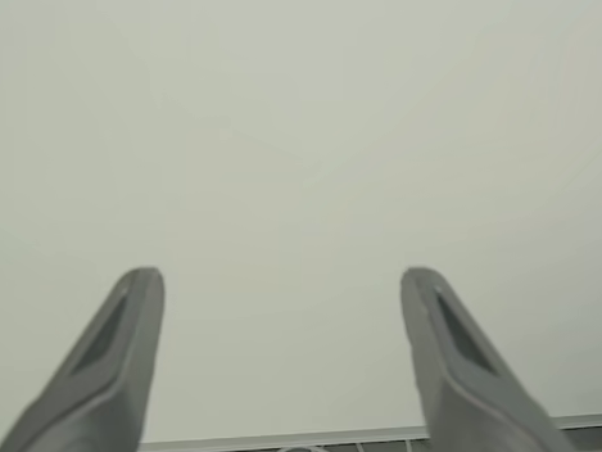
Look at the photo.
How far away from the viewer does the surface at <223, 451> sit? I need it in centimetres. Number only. 87.2
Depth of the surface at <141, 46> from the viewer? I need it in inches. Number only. 24.1
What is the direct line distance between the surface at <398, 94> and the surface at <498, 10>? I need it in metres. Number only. 0.129
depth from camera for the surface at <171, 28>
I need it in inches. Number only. 24.0
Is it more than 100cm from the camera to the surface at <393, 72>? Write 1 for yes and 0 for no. 0
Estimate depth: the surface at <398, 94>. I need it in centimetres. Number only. 65.5
